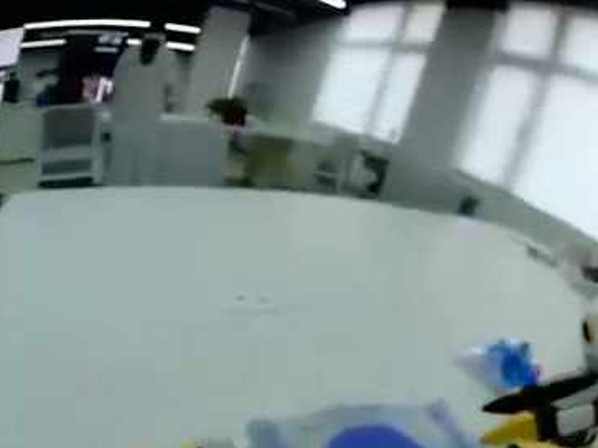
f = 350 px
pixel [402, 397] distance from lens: 34.6 cm
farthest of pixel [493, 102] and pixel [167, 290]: pixel [493, 102]
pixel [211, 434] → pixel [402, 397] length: 21.7 cm
